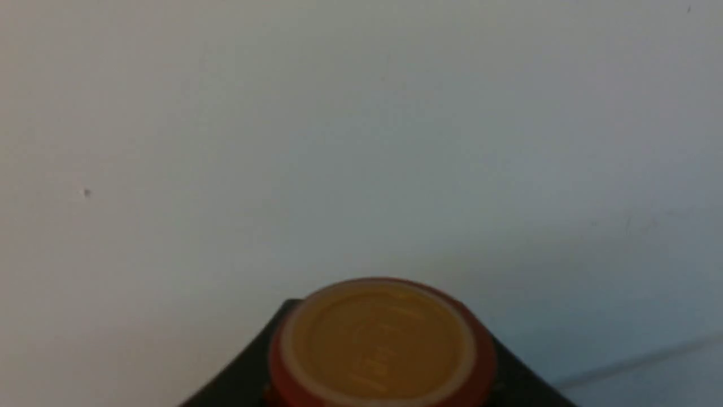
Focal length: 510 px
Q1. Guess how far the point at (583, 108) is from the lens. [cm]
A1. That's 23.1 cm.

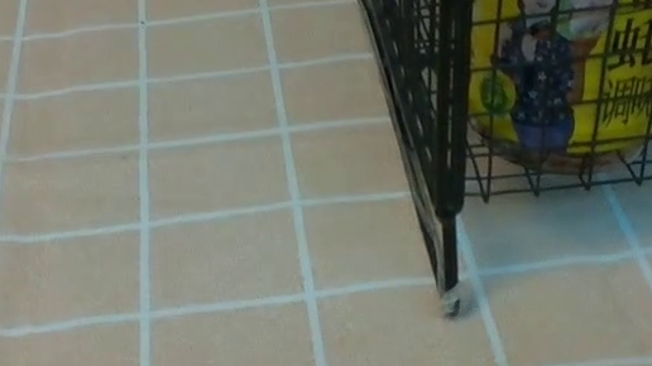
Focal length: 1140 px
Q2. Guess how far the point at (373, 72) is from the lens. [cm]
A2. That's 42.1 cm.

